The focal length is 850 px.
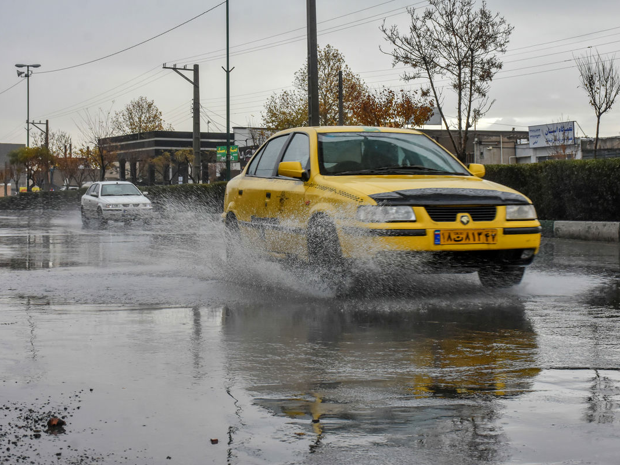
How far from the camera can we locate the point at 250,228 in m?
8.93

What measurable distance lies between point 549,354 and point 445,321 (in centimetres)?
125

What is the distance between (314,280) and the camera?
757 cm

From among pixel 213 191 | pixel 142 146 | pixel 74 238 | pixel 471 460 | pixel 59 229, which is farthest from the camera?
pixel 142 146

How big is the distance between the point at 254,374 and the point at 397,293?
319cm

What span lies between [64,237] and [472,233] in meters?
12.3

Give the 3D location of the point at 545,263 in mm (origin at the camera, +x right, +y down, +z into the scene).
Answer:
(2874, 373, 10301)

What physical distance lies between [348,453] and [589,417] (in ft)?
3.59

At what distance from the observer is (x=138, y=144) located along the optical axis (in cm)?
7581

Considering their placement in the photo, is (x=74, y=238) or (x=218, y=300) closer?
(x=218, y=300)

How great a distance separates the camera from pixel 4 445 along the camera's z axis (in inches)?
124

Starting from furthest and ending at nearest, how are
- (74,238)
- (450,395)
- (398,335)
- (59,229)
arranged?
(59,229) → (74,238) → (398,335) → (450,395)

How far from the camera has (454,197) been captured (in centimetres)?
697

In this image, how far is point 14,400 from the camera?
3806mm

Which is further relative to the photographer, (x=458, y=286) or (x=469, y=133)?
(x=469, y=133)

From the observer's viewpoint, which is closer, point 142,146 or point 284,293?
point 284,293

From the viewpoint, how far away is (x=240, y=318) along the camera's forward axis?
6223mm

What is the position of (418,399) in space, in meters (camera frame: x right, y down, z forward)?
(0.48, 0.74, 3.77)

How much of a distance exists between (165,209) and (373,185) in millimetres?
26508

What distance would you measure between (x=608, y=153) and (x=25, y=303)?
181 feet

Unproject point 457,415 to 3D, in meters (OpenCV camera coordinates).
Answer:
(0.60, 0.75, 3.47)

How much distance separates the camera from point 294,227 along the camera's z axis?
7.78m

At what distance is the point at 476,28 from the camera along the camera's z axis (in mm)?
24724
